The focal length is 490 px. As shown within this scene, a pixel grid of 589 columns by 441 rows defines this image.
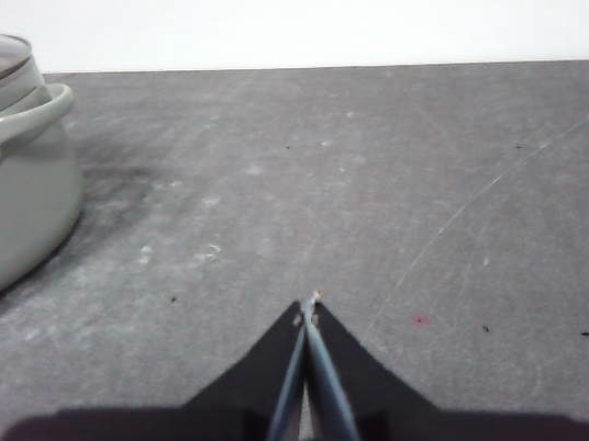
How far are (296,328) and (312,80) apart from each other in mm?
627

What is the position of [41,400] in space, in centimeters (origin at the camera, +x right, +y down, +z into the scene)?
(-13.5, 9.7, 27.0)

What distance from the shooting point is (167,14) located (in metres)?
0.76

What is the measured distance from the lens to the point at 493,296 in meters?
0.30

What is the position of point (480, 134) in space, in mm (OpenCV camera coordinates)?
(189, -88, 499)

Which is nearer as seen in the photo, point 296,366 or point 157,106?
point 296,366

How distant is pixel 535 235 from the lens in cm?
34.9

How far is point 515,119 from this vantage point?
52.0 cm

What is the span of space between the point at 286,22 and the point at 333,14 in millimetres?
71

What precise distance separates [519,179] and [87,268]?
1.151 feet

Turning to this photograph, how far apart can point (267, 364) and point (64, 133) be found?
0.34 meters

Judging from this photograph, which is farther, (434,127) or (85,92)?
(85,92)

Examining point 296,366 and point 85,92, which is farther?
point 85,92

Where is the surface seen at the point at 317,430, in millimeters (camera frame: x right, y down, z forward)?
(5, 49, 116)

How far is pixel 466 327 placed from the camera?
0.28m

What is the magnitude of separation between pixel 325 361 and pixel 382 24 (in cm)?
69.5

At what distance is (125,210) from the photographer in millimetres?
436

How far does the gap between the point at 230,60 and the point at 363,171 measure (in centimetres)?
42.0

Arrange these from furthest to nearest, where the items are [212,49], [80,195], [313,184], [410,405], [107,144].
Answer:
[212,49] → [107,144] → [313,184] → [80,195] → [410,405]

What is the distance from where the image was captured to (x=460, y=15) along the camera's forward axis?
2.229 feet

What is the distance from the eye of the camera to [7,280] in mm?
330

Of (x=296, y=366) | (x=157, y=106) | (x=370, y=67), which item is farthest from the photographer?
(x=370, y=67)

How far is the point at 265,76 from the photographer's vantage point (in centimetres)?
72.9
